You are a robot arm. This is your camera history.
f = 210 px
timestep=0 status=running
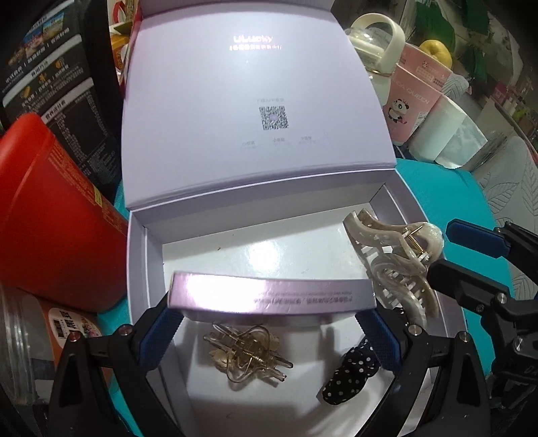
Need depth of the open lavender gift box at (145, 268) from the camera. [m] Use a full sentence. Seen from the camera, the open lavender gift box at (145, 268) lies at a depth of 0.121 m.
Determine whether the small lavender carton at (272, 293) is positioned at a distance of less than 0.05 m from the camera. Nope.
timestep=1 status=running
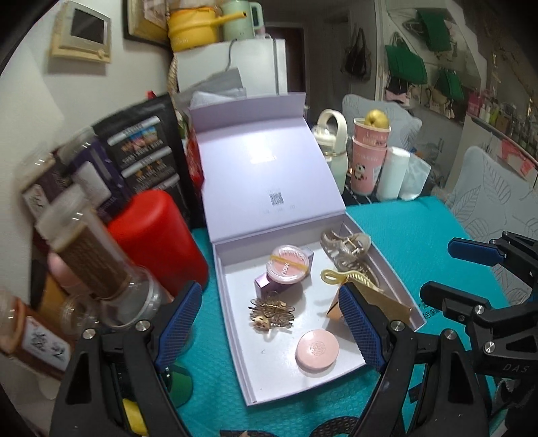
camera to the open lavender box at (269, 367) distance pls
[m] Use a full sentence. From the look of it, the open lavender box at (269, 367) is 0.211 m from the camera.
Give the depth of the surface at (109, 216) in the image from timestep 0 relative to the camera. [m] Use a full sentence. The distance between the camera and the surface at (109, 216) in the image from timestep 0 comes out to 0.122 m.
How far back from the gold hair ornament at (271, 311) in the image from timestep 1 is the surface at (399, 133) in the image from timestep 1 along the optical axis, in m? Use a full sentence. Behind the gold hair ornament at (271, 311) in the image from timestep 1, at a greater camera distance, sits the surface at (399, 133) in the image from timestep 1, by 0.268 m.
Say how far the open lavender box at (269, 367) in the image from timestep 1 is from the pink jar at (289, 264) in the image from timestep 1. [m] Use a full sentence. The distance separating the open lavender box at (269, 367) in the image from timestep 1 and the pink jar at (289, 264) in the image from timestep 1 is roughly 0.134 m.
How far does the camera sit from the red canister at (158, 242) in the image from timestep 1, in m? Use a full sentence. Relative to the camera, the red canister at (158, 242) in the image from timestep 1 sits at a depth of 0.210 m.
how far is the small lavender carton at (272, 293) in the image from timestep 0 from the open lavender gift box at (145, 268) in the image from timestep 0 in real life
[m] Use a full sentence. Taking depth into account, the open lavender gift box at (145, 268) in the image from timestep 0 and the small lavender carton at (272, 293) in the image from timestep 0 are 0.096 m apart.
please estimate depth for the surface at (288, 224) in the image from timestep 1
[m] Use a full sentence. Along the camera's viewing axis, the surface at (288, 224) in the image from timestep 1 is 0.312 m out.
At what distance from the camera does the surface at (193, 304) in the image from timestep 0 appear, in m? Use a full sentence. Relative to the camera, the surface at (193, 304) in the image from timestep 0 sits at a depth of 0.072 m.
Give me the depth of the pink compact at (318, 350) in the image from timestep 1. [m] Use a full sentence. The camera sees the pink compact at (318, 350) in the image from timestep 1 at a depth of 0.203 m.
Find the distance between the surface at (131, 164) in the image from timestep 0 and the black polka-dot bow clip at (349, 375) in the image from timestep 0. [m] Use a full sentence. A straight line from the surface at (131, 164) in the image from timestep 0 to the black polka-dot bow clip at (349, 375) in the image from timestep 0 would be 0.209 m long.
